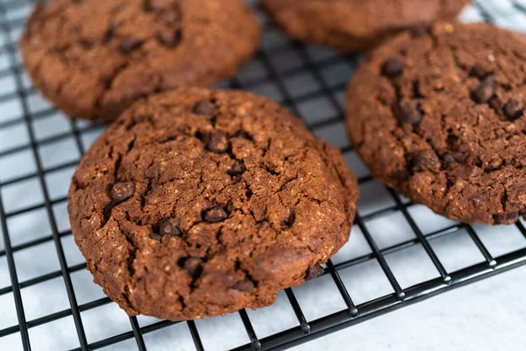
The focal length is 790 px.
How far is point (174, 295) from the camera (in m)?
0.203
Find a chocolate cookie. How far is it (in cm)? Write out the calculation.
Pixel: (208, 204)
Edges: (71, 219), (355, 188)
Size in the image = sqrt((355 - 71)^2 + (219 - 188)^2) = 286 px
True size: about 7.8 cm
Depth = focal length * true size / size in the image = 790 * 7.8 / 286 = 21.5 cm
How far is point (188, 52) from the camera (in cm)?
26.2
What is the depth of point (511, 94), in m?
0.235
